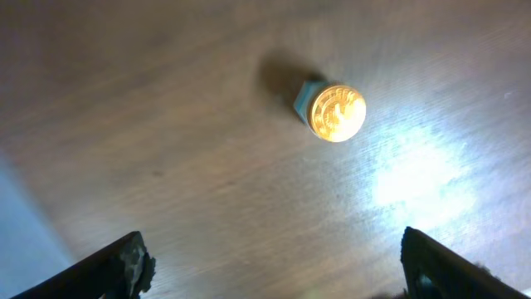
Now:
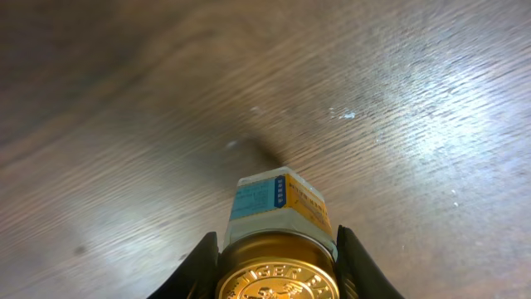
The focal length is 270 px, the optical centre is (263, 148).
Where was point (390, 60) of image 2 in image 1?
[367, 56]
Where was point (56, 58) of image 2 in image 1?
[193, 35]
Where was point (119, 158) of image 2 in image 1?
[209, 101]
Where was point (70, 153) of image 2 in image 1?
[178, 95]
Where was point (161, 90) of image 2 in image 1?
[247, 60]
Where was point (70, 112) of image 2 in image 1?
[189, 68]
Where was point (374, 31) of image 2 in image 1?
[360, 41]
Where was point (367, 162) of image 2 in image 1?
hidden
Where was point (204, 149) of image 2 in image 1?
[263, 99]
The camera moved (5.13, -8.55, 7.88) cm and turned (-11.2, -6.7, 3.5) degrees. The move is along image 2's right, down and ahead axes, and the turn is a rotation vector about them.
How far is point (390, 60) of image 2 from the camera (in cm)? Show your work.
Same point in image 1: (367, 56)
Lens distortion: small
Corrected for the turn = (367, 56) rotated by (11.2, 6.7, -3.5) degrees = (409, -24)
Parallax in y = -24 - 60 = -84 px
Pixels from centre = -24 - 148 = -172 px
Depth = (focal length * move down - pixels from centre * move ahead) / parallax = (270 * (-8.55) - (-172) * 7.88) / (-84) = (-2308.5 - (-1355.36)) / (-84) = -953.14 / (-84) = 11.3 cm
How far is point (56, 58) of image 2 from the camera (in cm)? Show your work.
Same point in image 1: (193, 35)
Lens distortion: small
Corrected for the turn = (193, 35) rotated by (11.2, 6.7, -3.5) degrees = (211, -25)
Parallax in x = 211 - 56 = 155 px
Pixels from centre = 211 - 263 = -52 px
Depth = (focal length * move right - pixels from centre * move ahead) / parallax = (270 * 5.13 - (-52) * 7.88) / 155 = (1385.1 - (-409.76)) / 155 = 1794.86 / 155 = 11.6 cm
